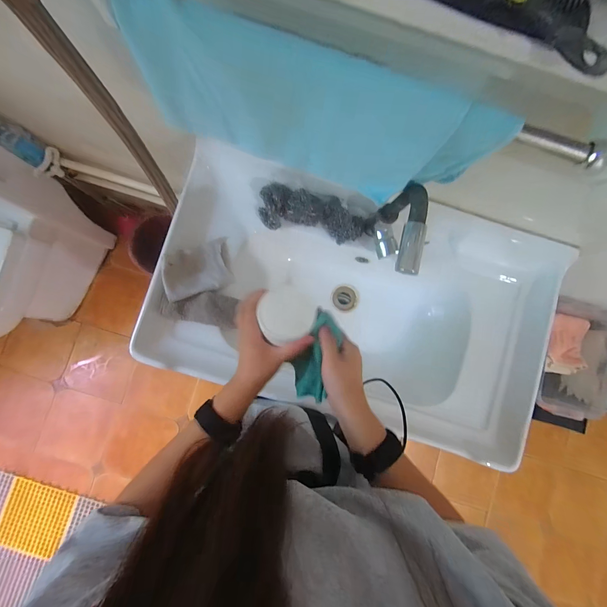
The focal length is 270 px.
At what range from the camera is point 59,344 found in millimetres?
1212

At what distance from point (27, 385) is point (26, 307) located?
0.435 meters

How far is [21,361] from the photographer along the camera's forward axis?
3.871 feet

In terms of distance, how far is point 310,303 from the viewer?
0.725 metres

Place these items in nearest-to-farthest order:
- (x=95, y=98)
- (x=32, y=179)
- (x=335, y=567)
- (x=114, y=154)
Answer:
(x=335, y=567), (x=95, y=98), (x=32, y=179), (x=114, y=154)

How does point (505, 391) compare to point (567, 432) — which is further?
point (567, 432)

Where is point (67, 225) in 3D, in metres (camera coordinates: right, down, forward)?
(-0.888, -0.294, 1.035)

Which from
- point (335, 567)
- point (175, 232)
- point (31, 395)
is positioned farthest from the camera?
point (31, 395)

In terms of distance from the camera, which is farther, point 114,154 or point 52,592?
point 114,154

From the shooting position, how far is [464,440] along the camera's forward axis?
1.870ft

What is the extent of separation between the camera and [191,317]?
1.798ft

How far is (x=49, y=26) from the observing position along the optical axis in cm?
33.0

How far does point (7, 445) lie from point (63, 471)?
0.237 meters

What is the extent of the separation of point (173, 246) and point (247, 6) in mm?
383

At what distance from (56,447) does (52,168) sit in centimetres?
113.9

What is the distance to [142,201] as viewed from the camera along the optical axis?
1168mm

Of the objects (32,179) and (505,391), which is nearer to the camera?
(505,391)

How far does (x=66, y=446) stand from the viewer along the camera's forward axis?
3.983ft

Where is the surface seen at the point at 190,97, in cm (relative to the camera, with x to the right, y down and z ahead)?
(-13.4, -24.3, 32.4)

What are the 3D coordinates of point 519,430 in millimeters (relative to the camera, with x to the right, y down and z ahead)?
(424, 249, 539)

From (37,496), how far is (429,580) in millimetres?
1589

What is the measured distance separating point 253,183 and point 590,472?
1.749 meters

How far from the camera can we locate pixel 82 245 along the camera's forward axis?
1.140m
